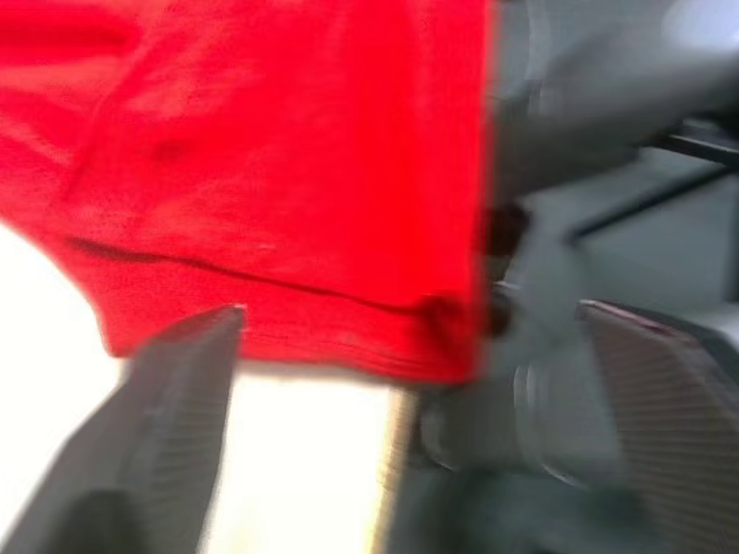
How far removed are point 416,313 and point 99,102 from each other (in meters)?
0.117

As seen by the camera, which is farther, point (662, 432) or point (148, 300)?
point (148, 300)

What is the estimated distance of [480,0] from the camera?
0.193 m

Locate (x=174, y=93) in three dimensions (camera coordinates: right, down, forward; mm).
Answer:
(-61, -57, 165)

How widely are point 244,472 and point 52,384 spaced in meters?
0.057

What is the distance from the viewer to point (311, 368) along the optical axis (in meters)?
0.143

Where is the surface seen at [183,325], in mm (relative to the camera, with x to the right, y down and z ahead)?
(-30, 8, 86)

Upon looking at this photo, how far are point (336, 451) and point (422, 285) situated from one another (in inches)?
1.99

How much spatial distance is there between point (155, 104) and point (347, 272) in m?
0.079

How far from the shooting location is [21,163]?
0.518ft

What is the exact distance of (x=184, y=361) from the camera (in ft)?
0.234

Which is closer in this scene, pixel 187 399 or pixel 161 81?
pixel 187 399

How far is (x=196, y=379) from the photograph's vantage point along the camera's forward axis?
0.237 ft

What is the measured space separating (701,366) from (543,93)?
0.366 metres

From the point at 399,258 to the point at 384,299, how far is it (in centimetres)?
1.4

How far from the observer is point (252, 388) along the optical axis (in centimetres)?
14.1

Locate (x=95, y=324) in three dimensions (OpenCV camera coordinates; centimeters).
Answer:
(-7.6, 1.3, 14.6)

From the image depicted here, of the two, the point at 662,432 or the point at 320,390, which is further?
the point at 320,390

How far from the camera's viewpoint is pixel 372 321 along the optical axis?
0.148 metres

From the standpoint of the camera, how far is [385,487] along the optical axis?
0.137 meters

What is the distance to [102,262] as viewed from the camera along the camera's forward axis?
5.92 inches
